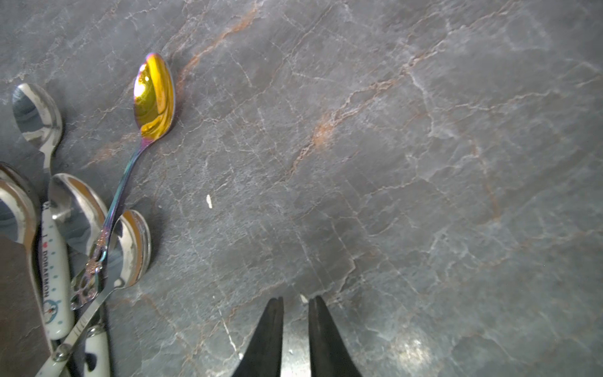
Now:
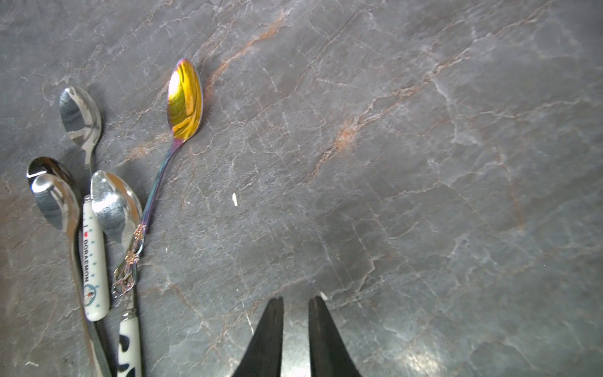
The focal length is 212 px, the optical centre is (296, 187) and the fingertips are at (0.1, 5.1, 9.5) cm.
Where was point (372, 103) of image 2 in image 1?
[350, 97]
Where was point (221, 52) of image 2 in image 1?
[191, 45]
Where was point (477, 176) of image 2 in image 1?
[454, 169]
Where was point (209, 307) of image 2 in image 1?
[184, 317]
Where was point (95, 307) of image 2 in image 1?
[57, 324]
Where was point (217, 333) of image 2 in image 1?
[193, 344]
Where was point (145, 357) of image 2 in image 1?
[115, 375]
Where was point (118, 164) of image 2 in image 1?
[82, 167]
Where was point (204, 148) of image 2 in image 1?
[175, 148]
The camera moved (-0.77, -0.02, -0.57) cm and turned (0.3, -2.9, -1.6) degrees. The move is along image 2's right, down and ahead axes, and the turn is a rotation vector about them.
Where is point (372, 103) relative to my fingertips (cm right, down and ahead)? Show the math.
Same point in image 1: (350, 97)
Lens distortion: small
With the camera's turn undone = (350, 97) rotated by (-0.3, 2.9, 1.6) degrees = (364, 99)
Shift in x = 364 - 372 = -8 px, too small to triangulate
Depth ~ 13.8 cm
Right of the camera ~ 5.0 cm
Down from the camera ~ -5.1 cm
From the fingertips = (right, down, depth) - fingertips = (5.0, -5.1, 13.8) - (0.1, 5.1, 9.5) = (4.9, -10.2, 4.3) cm
Between the fingers? no
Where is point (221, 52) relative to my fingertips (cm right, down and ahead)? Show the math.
Same point in image 1: (191, 45)
Lens distortion: small
With the camera's turn undone = (191, 45) rotated by (-0.3, 2.9, 1.6) degrees = (208, 47)
Shift in x = 208 - 221 = -13 px
Pixels from centre = 208 - 296 = -88 px
Depth = (focal length * move right - pixels from centre * move ahead) / shift = (212 * (-0.77) - (-88) * (-0.57)) / (-13) = (-163.24 - 50.16) / (-13) = -213.4 / (-13) = 16.4 cm
Right of the camera ~ -5.8 cm
Down from the camera ~ -9.8 cm
From the fingertips = (right, down, depth) - fingertips = (-5.8, -9.8, 16.4) - (0.1, 5.1, 9.5) = (-5.9, -14.9, 6.9) cm
Between the fingers? no
